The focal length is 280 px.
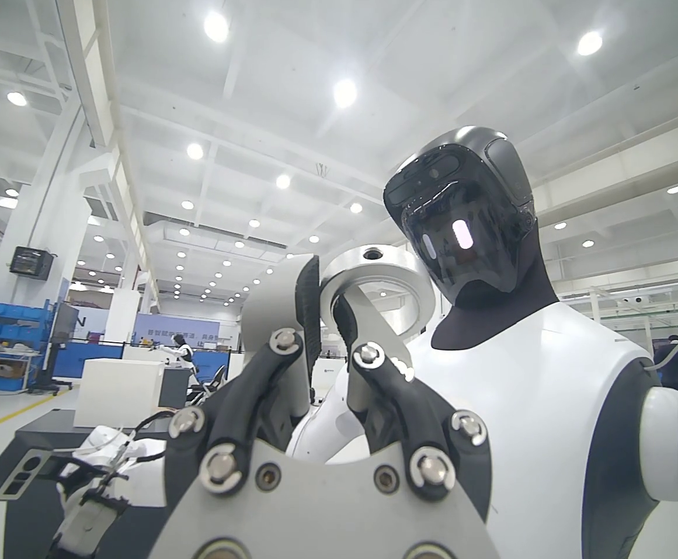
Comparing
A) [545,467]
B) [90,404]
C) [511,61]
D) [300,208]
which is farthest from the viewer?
[300,208]

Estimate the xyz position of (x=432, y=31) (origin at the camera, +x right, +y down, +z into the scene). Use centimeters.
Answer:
(113.2, -299.7, 327.7)

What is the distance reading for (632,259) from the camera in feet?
15.233

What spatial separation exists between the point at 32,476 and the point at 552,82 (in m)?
5.087

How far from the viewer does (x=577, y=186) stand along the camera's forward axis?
4031 millimetres

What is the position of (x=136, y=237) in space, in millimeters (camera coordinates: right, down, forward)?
(-5086, -1062, 6678)

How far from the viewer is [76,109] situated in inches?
164.66

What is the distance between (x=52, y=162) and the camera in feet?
13.795

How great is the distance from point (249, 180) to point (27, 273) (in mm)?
4261

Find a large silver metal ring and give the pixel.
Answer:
(378, 287)

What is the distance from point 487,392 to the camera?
0.261 metres

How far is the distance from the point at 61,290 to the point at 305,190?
498.8 cm

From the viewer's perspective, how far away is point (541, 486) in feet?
0.679

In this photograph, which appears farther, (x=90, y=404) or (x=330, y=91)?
(x=330, y=91)

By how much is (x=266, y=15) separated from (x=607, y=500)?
486.7cm

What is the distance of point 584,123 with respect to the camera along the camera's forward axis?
11.970ft

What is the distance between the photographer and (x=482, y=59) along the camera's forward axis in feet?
10.876

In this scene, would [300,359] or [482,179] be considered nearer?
[300,359]
